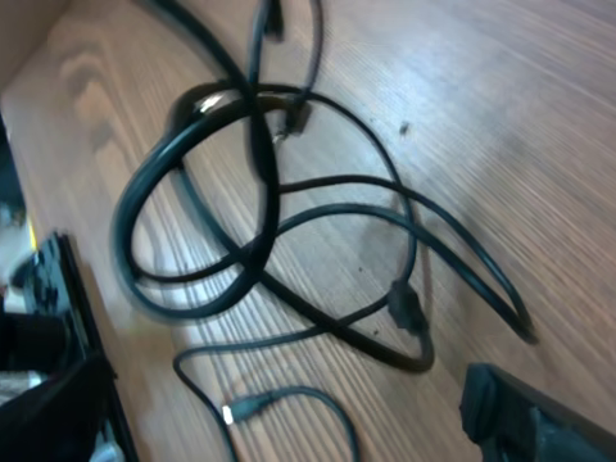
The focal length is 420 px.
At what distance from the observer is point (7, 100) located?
693 mm

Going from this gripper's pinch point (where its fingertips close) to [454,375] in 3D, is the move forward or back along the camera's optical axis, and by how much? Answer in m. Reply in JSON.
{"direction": "forward", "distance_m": 0.176}

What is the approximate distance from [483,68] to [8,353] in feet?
1.50

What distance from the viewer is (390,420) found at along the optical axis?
0.28 metres

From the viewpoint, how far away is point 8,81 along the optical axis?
27.71 inches

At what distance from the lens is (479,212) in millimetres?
291

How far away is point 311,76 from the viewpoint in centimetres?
39.1

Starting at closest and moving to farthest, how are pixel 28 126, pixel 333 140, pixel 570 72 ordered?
pixel 570 72 < pixel 333 140 < pixel 28 126

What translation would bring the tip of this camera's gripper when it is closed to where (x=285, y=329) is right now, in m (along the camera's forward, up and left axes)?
(0.240, -0.044, 0.014)

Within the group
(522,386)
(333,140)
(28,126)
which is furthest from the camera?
(28,126)

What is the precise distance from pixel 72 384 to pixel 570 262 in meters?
0.27

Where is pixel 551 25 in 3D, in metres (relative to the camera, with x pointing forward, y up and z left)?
(0.302, 0.147, -0.173)

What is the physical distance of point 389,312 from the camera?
30.0cm

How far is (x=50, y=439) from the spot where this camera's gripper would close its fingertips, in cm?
4.8

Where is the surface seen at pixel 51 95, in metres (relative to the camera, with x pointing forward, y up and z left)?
(0.621, 0.209, 0.396)

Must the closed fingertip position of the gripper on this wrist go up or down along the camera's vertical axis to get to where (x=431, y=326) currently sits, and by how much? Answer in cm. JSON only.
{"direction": "down", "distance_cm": 3.0}

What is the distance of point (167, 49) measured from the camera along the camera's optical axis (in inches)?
20.06

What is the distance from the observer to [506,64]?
30.9 centimetres

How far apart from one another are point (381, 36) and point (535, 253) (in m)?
0.22

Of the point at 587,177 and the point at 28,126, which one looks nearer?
the point at 587,177

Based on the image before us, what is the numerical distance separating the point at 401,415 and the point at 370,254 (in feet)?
0.37

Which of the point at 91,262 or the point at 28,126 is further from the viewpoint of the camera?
the point at 28,126

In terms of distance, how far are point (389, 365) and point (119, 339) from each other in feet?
0.93

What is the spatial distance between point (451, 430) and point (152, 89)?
1.561 ft

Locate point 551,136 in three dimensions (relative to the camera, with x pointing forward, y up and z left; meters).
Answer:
(0.282, 0.063, -0.162)

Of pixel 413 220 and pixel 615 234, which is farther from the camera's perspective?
pixel 413 220

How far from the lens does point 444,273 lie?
29.0cm
